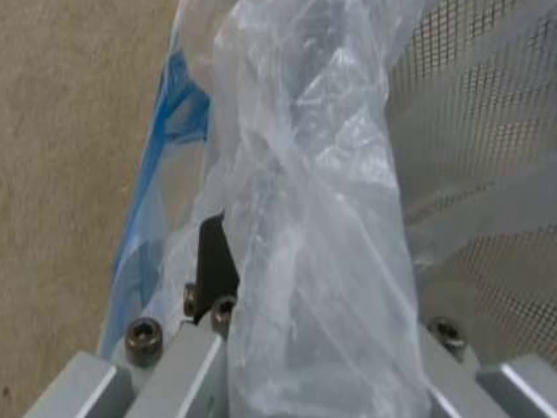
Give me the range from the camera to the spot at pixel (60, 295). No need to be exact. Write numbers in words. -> Forty centimetres
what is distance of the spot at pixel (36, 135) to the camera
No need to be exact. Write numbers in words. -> Forty-two centimetres
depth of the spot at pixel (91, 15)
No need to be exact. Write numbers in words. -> Forty-seven centimetres
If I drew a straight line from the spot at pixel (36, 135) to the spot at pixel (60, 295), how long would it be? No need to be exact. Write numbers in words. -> Thirteen centimetres
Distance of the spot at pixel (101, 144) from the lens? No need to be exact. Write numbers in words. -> Forty-four centimetres
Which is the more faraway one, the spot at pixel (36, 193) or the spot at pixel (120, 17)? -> The spot at pixel (120, 17)
